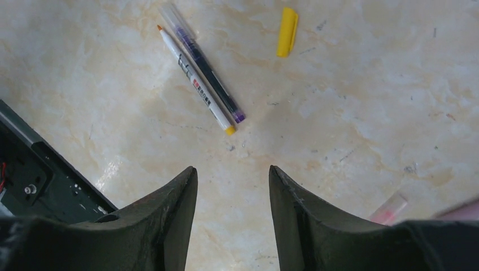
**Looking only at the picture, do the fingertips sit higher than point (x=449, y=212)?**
yes

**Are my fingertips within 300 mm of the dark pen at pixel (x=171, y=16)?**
yes

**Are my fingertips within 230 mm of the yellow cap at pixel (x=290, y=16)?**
yes

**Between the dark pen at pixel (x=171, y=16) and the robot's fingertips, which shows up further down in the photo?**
the robot's fingertips

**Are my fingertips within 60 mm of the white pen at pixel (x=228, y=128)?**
no

